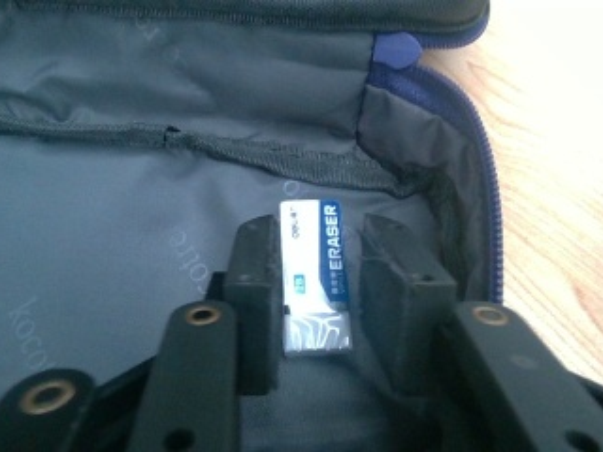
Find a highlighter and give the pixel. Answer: Not in view.
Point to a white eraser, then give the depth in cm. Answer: 313,283, 9.0 centimetres
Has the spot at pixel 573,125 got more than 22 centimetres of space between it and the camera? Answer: Nope.
